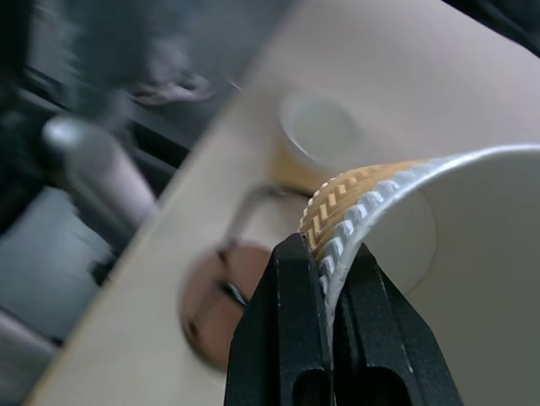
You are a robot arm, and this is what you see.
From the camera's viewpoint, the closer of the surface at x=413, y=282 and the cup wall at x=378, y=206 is the cup wall at x=378, y=206.
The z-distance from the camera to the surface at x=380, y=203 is 0.07 meters.
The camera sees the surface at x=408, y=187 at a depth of 0.07 meters.
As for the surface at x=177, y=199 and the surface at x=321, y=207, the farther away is the surface at x=177, y=199.
